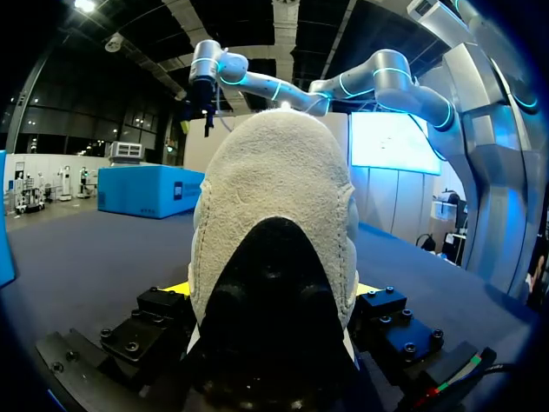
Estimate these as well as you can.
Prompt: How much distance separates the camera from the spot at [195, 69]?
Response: About 44 centimetres.

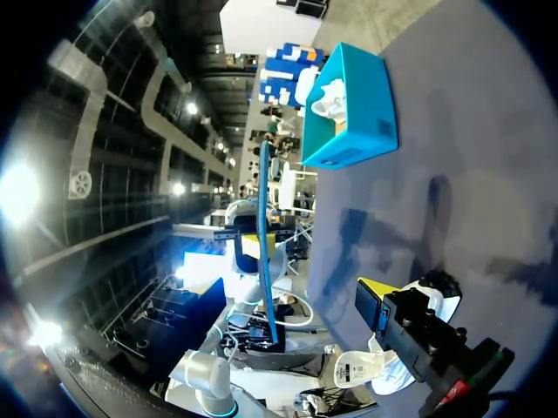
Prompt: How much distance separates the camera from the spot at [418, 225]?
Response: About 30 centimetres.

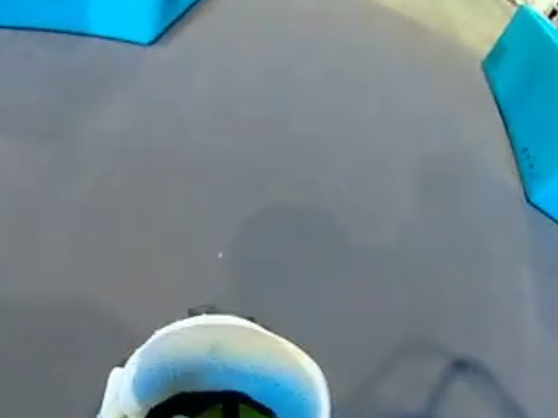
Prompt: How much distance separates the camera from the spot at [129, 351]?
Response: About 16 centimetres.

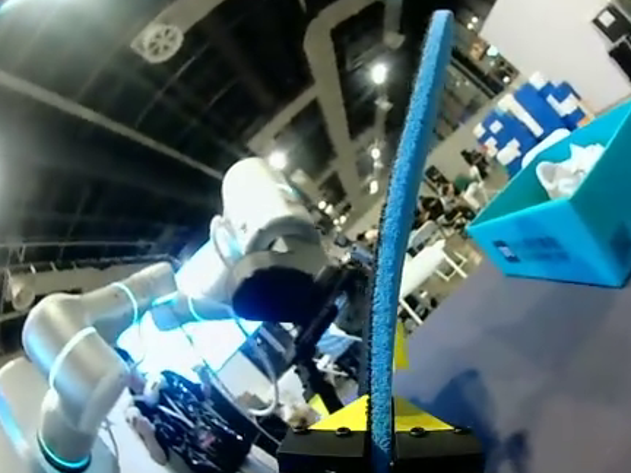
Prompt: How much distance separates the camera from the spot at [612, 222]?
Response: About 24 centimetres.

